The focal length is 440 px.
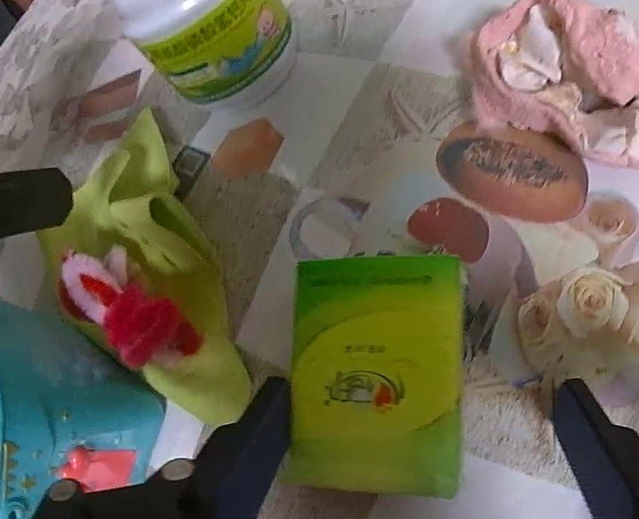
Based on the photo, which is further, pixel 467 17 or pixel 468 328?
pixel 467 17

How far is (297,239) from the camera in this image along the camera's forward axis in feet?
0.497

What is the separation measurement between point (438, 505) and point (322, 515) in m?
0.037

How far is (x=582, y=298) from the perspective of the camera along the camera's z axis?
11.1 cm

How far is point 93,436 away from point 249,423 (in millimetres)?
60

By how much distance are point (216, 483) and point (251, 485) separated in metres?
0.014

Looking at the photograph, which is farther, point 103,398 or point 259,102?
point 259,102

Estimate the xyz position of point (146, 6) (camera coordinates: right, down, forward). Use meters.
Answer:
(-0.063, -0.082, 0.120)

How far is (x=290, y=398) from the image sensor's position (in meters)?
0.111

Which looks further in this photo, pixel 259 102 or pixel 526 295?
pixel 259 102

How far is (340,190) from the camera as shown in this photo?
15.1 cm

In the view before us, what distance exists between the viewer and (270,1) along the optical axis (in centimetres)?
14.7

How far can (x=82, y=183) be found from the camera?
210 mm

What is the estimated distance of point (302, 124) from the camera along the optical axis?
167 millimetres

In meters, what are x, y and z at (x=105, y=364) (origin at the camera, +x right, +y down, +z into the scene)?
(-0.080, 0.037, 0.142)

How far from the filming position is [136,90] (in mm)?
218

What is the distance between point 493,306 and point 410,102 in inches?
3.23

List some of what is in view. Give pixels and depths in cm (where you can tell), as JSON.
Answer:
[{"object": "crumpled pink cloth", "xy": [590, 86], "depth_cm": 10.6}, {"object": "turquoise plastic toy", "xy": [10, 419]}, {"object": "green soft tissue packet", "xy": [378, 369], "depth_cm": 10.4}, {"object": "green label", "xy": [221, 43], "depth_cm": 14.2}, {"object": "lime-green cloth bag", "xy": [158, 234], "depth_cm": 14.1}]
